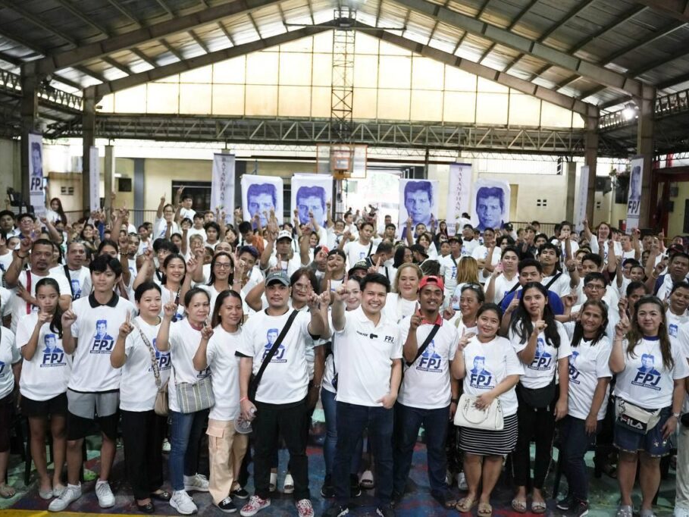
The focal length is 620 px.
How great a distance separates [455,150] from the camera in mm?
22583

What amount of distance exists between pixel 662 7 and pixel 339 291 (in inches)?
377

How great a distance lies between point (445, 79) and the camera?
2258 centimetres

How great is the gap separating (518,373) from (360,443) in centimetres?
129

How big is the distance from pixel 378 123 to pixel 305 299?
59.2 feet

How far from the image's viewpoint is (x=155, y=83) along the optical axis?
894 inches

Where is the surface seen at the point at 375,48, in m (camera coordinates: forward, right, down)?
(22.52, 1.14, -7.70)

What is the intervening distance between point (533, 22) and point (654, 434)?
13.1 m

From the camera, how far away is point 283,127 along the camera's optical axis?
864 inches

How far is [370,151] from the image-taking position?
2379cm

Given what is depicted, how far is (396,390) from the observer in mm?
4242

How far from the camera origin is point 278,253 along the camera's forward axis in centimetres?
705

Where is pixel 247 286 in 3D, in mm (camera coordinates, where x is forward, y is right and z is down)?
(5958, -933, 274)

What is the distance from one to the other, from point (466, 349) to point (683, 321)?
226cm

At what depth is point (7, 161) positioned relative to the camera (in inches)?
874

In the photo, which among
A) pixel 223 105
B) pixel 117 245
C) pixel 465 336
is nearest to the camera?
pixel 465 336

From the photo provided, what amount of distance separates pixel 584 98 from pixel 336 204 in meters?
9.25

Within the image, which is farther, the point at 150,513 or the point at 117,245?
the point at 117,245

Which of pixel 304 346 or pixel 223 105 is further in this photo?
pixel 223 105

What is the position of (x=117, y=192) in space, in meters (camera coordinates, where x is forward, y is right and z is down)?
(25.65, -9.36, -2.70)

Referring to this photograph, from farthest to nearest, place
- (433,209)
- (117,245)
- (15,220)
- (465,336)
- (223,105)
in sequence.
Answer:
1. (223,105)
2. (433,209)
3. (15,220)
4. (117,245)
5. (465,336)

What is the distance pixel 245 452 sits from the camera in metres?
4.71

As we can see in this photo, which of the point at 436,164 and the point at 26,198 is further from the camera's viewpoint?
the point at 436,164
